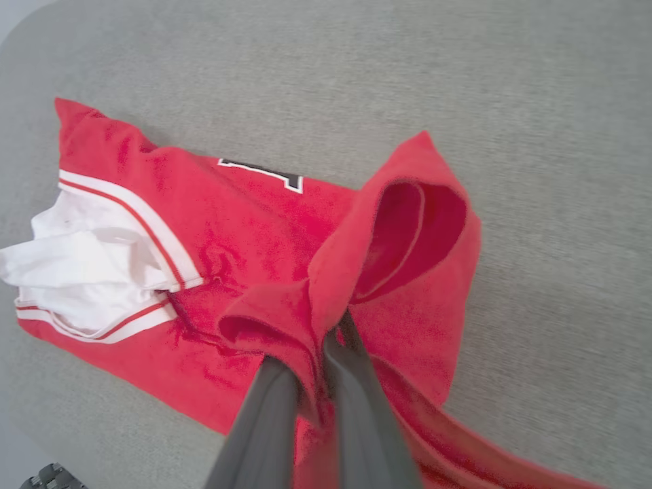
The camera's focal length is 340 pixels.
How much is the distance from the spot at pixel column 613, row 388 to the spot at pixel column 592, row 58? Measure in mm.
I get 179mm.
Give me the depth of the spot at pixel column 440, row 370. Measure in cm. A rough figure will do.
It's about 17cm away.
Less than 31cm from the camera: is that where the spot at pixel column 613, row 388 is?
yes
